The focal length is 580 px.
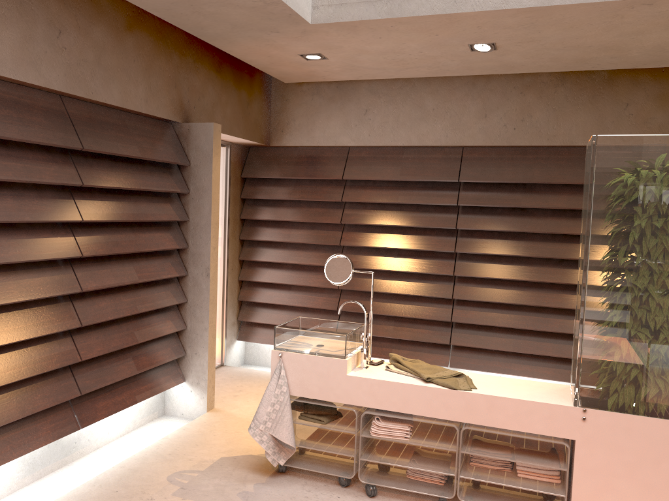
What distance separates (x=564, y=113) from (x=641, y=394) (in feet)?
8.44

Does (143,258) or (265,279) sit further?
(265,279)

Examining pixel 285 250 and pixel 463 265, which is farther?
pixel 285 250

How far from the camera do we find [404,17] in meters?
3.15

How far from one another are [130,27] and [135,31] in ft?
0.14

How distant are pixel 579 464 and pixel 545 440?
6.7 inches

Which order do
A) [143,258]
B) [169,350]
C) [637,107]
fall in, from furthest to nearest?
1. [637,107]
2. [169,350]
3. [143,258]

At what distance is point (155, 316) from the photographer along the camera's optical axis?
3814mm

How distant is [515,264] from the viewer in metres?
4.57

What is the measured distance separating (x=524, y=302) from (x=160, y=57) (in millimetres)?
3172

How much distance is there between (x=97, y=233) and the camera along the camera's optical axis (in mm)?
3264

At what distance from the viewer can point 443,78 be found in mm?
4698

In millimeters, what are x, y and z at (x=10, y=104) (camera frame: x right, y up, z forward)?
(-1526, 688, 2731)

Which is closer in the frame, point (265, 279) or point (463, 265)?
point (463, 265)

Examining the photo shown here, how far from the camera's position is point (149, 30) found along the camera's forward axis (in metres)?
3.61

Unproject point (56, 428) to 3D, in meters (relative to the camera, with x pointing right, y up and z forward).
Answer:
(-1.45, -0.93, 3.03)

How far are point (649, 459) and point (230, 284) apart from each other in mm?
3621

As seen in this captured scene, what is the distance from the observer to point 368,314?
5.03m

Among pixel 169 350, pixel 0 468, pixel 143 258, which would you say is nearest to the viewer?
pixel 0 468

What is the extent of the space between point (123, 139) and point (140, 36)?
66 centimetres

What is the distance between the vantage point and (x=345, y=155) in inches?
199

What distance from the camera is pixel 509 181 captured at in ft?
14.7

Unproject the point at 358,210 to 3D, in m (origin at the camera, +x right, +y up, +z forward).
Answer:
(0.21, 0.35, 4.98)
